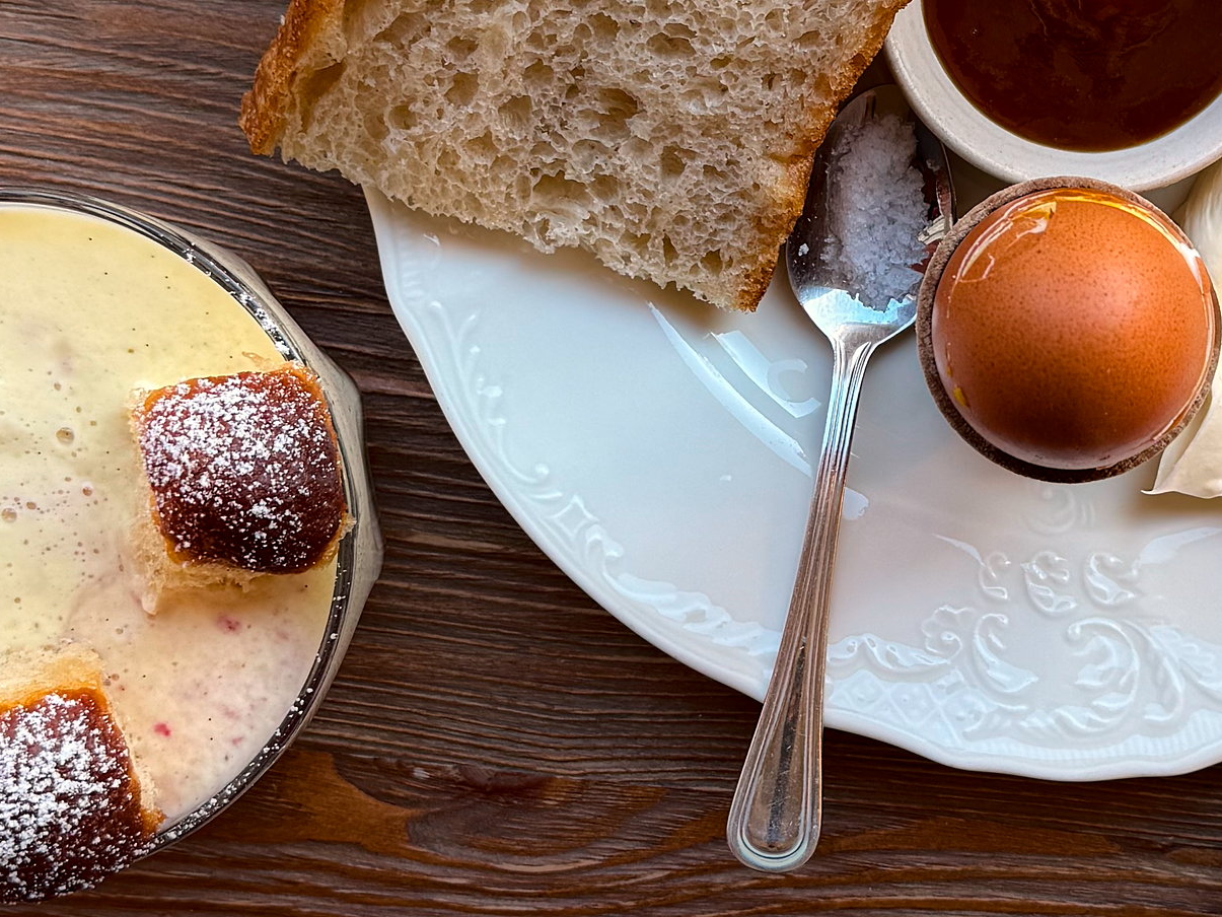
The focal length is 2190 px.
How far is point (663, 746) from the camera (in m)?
0.410
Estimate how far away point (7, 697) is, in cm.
35.3
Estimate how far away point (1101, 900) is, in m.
0.411
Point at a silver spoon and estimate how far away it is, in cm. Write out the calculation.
Location: (858, 318)
Opposite edges: (767, 865), (888, 89)
Apparent size = √((888 − 767)² + (865 − 89)²) = 785 px
True size ≈ 14.1 cm
Depth = focal length × true size / apparent size = 2190 × 14.1 / 785 = 39.3 cm
